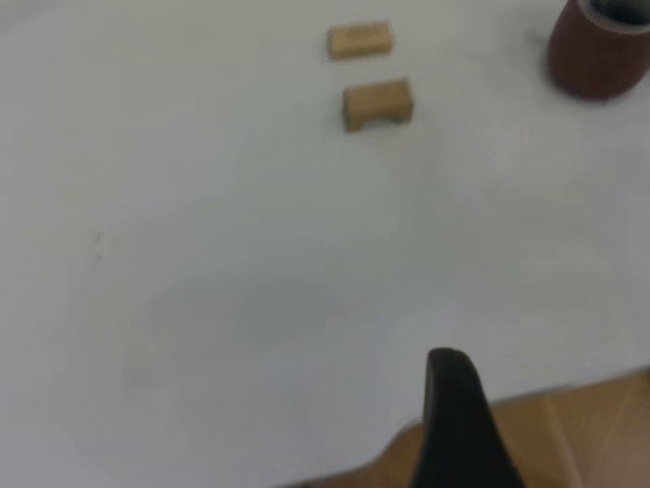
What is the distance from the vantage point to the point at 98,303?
0.51 metres

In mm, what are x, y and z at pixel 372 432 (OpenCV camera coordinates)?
(30, 134, 460)

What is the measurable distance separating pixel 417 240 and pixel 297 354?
0.14 m

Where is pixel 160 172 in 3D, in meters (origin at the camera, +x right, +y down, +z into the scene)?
(-0.154, -0.072, 0.564)

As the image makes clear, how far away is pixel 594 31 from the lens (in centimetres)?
53.2

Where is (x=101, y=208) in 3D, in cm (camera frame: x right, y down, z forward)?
(-20.2, -3.7, 54.9)

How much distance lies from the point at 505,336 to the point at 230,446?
0.743 ft

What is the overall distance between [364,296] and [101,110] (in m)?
0.31

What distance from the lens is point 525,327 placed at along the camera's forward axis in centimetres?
49.3

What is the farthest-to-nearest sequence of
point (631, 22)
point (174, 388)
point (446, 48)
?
point (446, 48)
point (631, 22)
point (174, 388)

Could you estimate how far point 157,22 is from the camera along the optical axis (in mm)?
644

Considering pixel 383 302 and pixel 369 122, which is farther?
pixel 369 122

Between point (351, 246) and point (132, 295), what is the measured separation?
18.5 cm

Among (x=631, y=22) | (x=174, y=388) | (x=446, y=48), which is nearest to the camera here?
(x=174, y=388)

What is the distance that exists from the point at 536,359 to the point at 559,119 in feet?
0.77

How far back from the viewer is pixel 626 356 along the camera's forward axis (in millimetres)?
482

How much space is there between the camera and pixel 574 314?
0.50 meters

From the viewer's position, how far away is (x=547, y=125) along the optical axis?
1.899 feet

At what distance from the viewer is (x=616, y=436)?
810 millimetres

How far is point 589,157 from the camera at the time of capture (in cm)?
56.3

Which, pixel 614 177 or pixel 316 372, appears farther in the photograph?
pixel 614 177

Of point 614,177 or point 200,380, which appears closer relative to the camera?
point 200,380

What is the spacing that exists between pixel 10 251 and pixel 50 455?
0.18 m
